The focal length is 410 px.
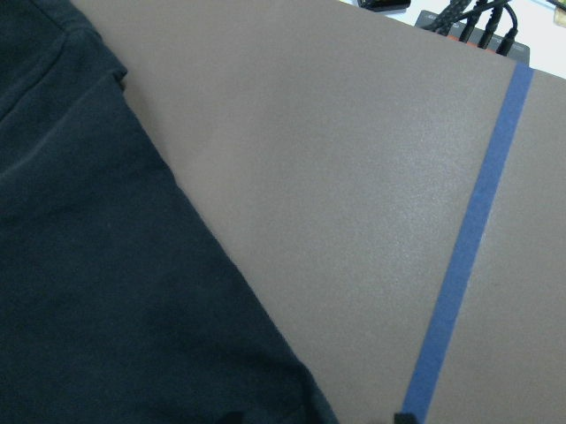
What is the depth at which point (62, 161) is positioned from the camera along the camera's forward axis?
0.188 meters

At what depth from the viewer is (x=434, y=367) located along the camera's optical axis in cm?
16.7

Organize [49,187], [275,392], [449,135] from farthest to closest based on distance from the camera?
1. [449,135]
2. [49,187]
3. [275,392]

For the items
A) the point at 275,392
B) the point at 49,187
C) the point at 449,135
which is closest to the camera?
the point at 275,392

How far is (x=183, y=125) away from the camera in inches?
8.02

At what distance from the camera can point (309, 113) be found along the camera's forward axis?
0.207 metres

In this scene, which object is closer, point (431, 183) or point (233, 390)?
point (233, 390)

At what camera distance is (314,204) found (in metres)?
0.190

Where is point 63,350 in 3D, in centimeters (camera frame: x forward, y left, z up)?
(16.4, 8.9, -5.6)

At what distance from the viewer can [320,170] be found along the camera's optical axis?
0.197m

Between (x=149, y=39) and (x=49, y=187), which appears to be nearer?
(x=49, y=187)

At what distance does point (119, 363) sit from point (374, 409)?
0.103m

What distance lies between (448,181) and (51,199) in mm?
184

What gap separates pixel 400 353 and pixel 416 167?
0.285 feet

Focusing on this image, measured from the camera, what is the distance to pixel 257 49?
0.723 feet

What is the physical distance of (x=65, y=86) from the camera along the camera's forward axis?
0.670 feet

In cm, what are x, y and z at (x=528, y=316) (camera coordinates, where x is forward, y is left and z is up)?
(17.4, -10.4, -4.5)

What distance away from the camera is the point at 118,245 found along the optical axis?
0.590ft

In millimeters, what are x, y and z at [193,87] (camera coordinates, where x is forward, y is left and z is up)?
(212, 47, 64)

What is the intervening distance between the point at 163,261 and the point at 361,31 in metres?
0.161

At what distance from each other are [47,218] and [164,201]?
51 mm

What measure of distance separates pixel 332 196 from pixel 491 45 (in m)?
0.220

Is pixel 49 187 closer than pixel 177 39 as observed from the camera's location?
Yes
